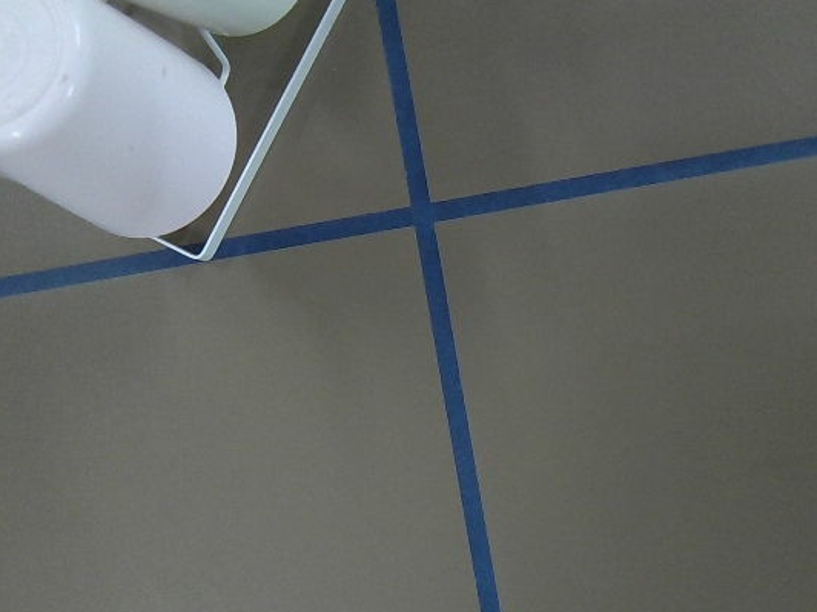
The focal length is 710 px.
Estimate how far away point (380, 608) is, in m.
0.364
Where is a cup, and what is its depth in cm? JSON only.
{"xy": [54, 88], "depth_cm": 20.8}
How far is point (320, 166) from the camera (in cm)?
35.8
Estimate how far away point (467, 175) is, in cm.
35.6
